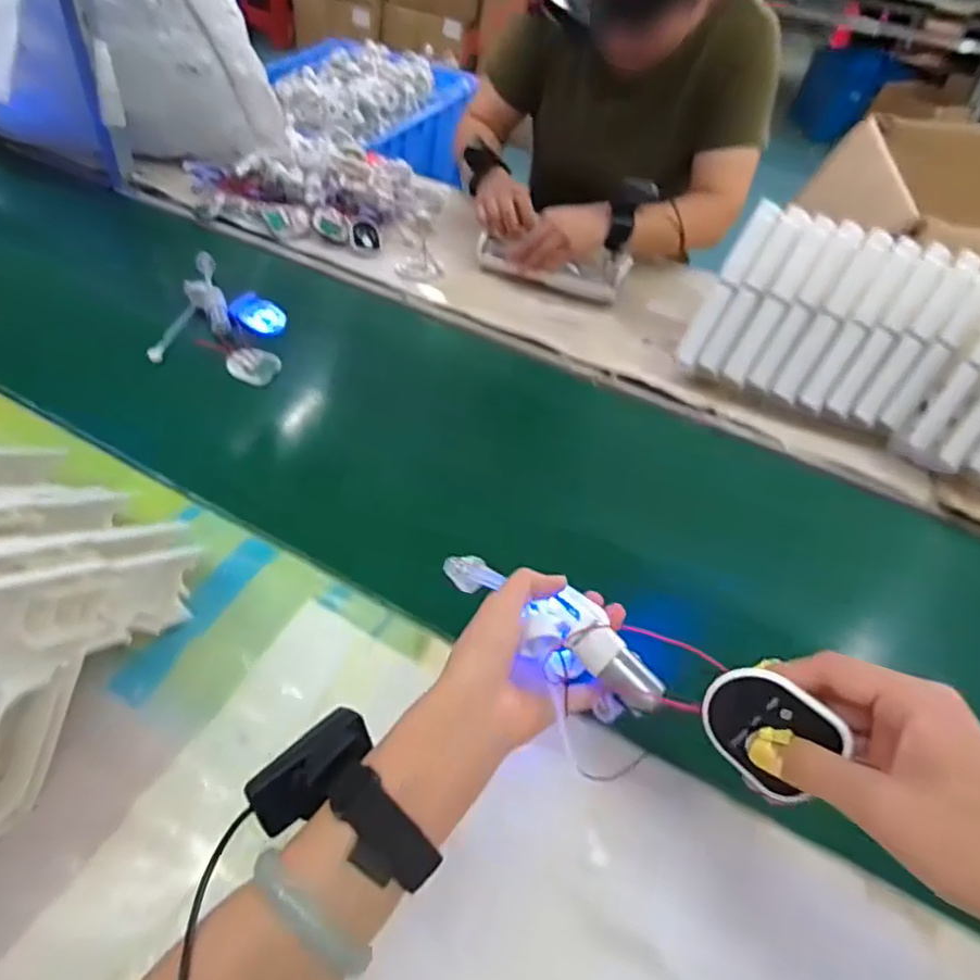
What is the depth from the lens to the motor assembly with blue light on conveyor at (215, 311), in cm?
81.0
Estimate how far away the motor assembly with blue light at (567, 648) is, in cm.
40.9
